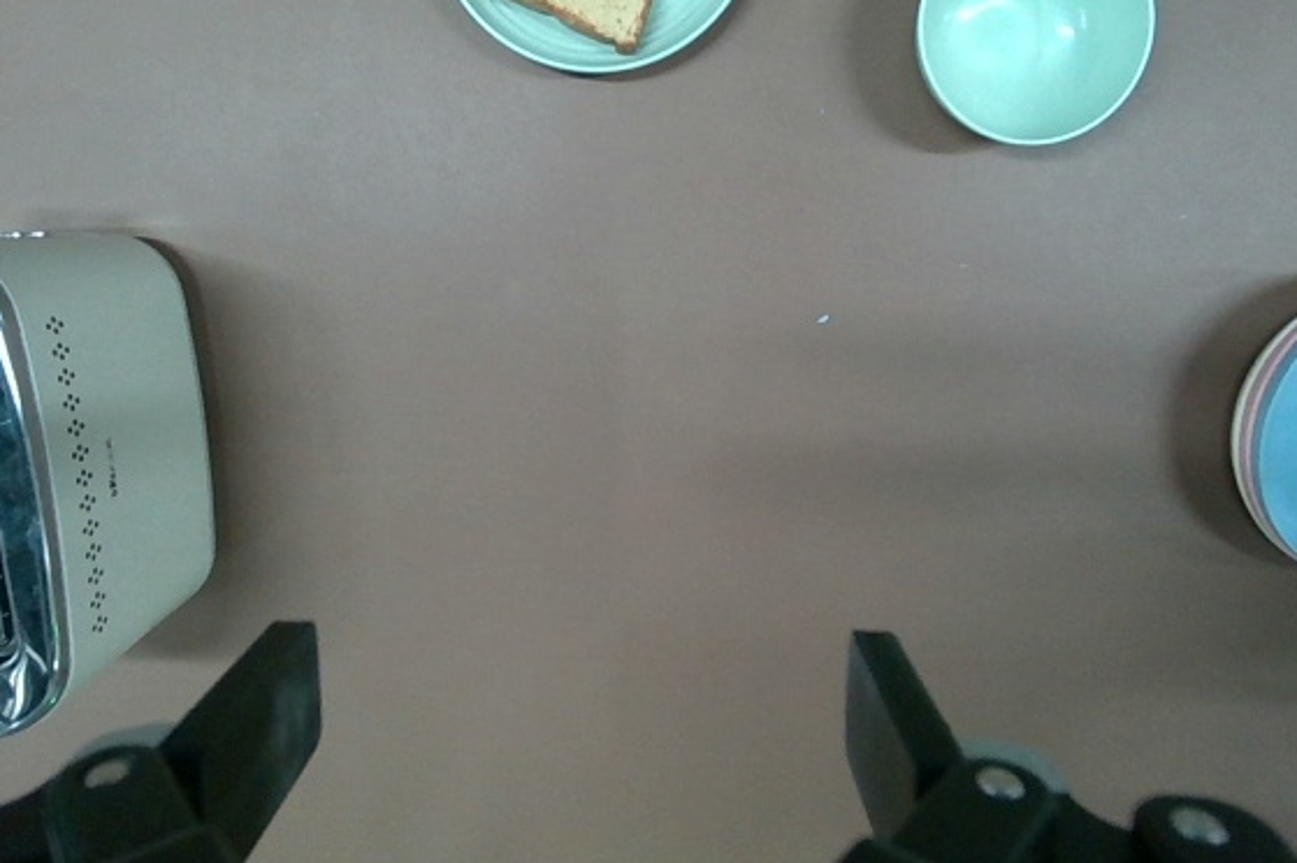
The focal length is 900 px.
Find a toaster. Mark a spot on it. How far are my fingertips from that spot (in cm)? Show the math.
Where the fingertips would meet: pixel (584, 679), depth: about 16.4 cm
Toaster: pixel (54, 525), depth: about 44.1 cm
Ahead = object depth - fingertip depth = 44.1 - 16.4 = 27.7 cm
Right of the fingertips: about -28.0 cm
Down from the fingertips: about 3.0 cm
Total distance = sqrt(ahead^2 + right^2 + down^2) = sqrt(27.7^2 + (-28.0)^2 + 3.0^2) = 39.5 cm
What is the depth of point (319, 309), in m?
0.585
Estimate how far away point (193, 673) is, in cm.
61.8
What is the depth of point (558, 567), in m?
0.604
